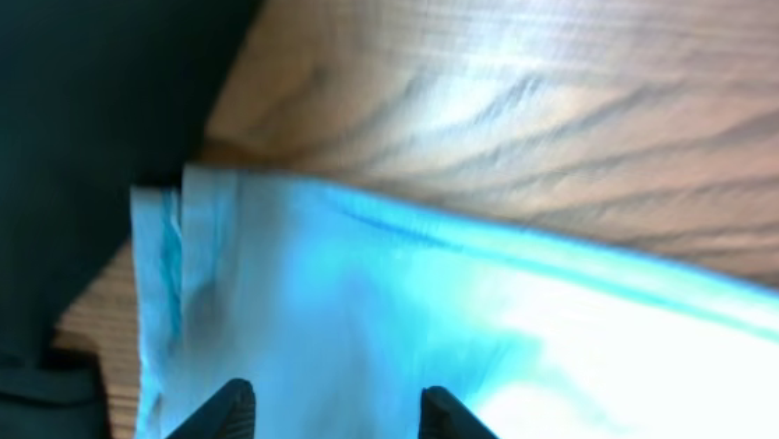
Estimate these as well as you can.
The gripper should back off from the black garment at (56,83); which way should it move sideways?
Right
On the screen, which way vertically is the grey garment at (348,297) from the black garment at (56,83)? Up or down?
Down
Taking the black garment at (56,83) as the fixed target, in which direction, right or left, must the grey garment at (348,297) travel within the frame?
Left
